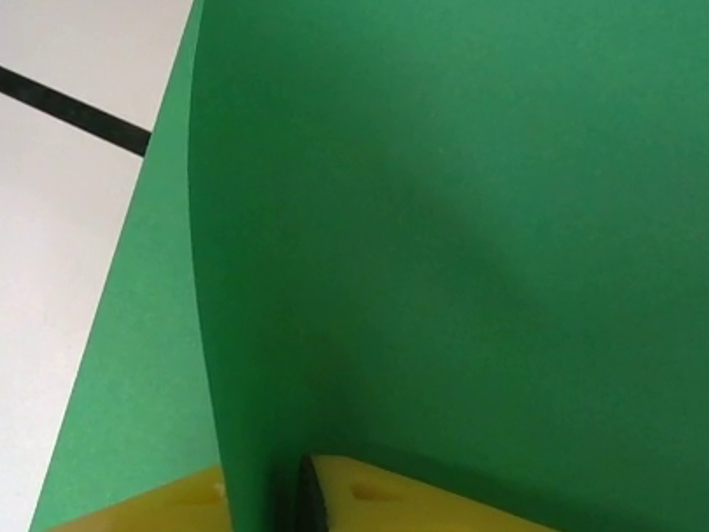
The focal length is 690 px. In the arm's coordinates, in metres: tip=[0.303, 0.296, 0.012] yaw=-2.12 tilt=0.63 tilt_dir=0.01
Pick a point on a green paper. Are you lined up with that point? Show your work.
Green paper: pixel (513, 112)
Going straight down, the gripper lands at: (289, 493)
Offset right in the picture ~ 0.030 m
Offset up in the picture ~ 0.049 m
Picture right, in the arm's axes = (cos(yaw), sin(yaw)) = (cos(-2.12), sin(-2.12)) = (-0.522, -0.853)
Picture up, in the arm's axes = (-sin(yaw), cos(yaw)) = (0.853, -0.522)
Move = offset right * picture right + offset up * picture up = 0.030 * (-0.522, -0.853) + 0.049 * (0.853, -0.522) = (0.026, -0.051) m
New position = tip + move = (0.303, 0.296) + (0.026, -0.051) = (0.329, 0.245) m
Distance to move = sqrt(0.026**2 + (-0.051)**2) = 0.057 m
Lined up (within 0.02 m)? 0.057 >= 0.02, so no
